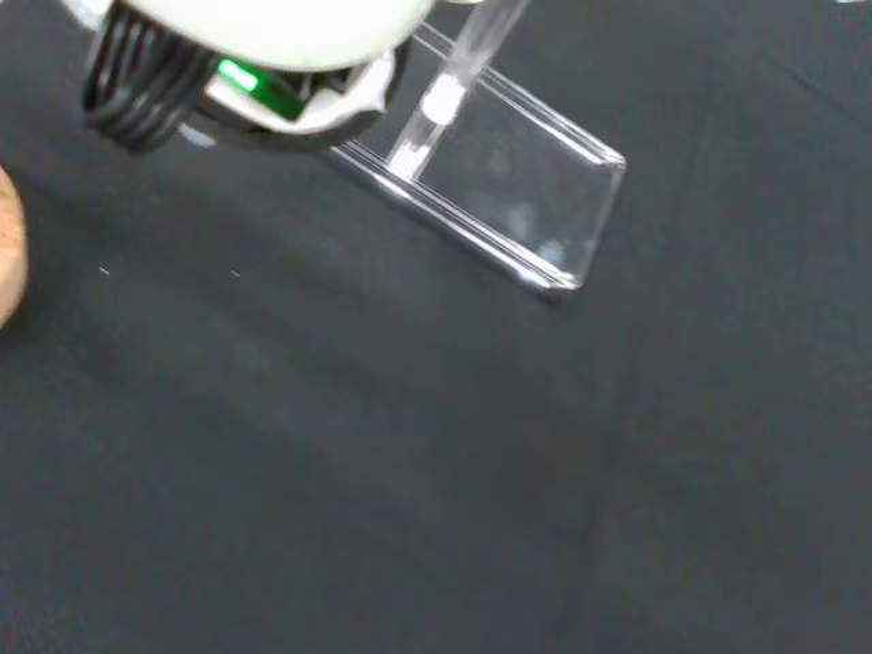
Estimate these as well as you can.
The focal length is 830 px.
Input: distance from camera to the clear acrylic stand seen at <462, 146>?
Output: ~40.5 cm
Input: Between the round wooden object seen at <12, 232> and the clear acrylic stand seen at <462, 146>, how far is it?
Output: ~20.8 cm
